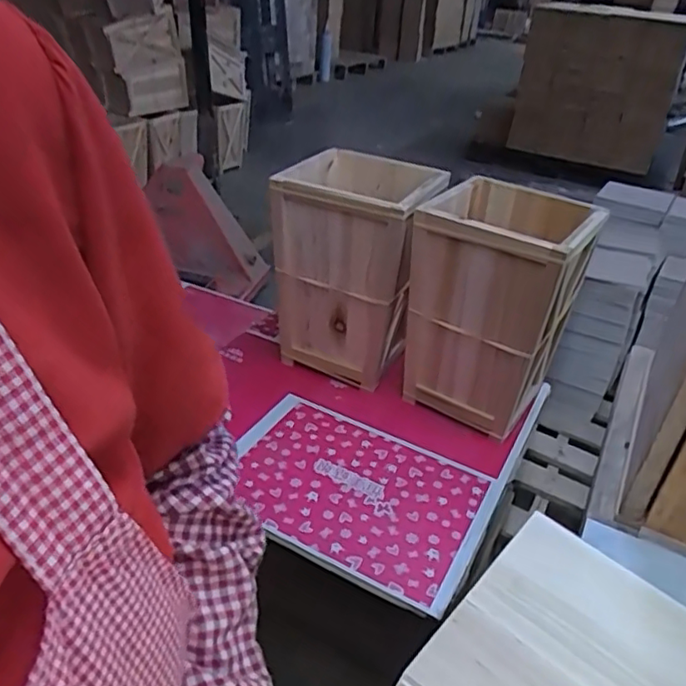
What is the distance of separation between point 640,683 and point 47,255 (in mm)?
462

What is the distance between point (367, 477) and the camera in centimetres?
98.8

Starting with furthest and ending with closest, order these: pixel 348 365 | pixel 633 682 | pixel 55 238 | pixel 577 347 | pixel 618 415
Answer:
pixel 577 347
pixel 348 365
pixel 618 415
pixel 633 682
pixel 55 238

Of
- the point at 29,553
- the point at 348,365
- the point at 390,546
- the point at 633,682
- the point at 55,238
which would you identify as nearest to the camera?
the point at 29,553

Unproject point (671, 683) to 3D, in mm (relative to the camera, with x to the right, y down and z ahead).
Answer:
(229, 238, 427)

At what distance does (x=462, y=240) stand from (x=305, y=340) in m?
0.393

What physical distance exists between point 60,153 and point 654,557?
0.569 m

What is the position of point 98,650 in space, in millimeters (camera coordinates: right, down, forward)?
(-85, 107, 213)

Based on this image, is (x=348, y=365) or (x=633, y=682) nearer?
(x=633, y=682)

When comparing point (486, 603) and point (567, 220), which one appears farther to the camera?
point (567, 220)

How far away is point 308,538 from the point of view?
87.5 cm

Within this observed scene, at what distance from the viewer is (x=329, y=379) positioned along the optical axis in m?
1.203

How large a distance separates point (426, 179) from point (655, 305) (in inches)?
36.74

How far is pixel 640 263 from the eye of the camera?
1.583 meters

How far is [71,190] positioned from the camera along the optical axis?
0.225 meters

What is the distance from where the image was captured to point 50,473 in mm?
197

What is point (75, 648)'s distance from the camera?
20.3 cm

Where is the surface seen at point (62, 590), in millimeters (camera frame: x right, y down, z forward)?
(-91, 80, 199)

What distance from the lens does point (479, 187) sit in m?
1.100

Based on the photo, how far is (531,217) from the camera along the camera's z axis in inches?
42.85

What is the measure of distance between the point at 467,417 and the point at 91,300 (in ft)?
3.072

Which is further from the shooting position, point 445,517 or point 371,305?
point 371,305

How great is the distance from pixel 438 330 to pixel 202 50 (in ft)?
5.987
